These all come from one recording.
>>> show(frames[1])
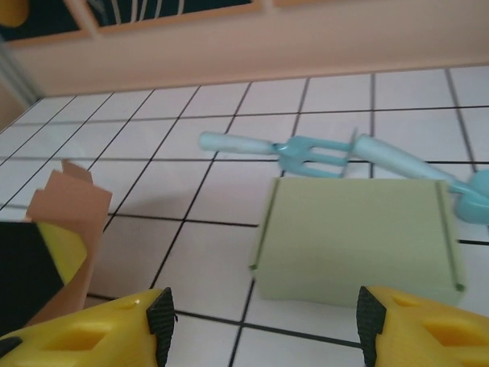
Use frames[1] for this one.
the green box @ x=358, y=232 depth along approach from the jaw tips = 0.143 m
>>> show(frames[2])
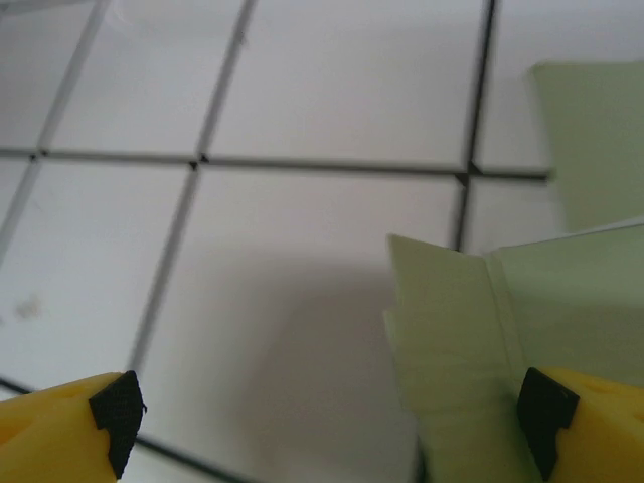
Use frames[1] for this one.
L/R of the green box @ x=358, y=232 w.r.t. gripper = right
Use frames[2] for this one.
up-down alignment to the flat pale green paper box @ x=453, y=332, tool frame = 0.007 m up
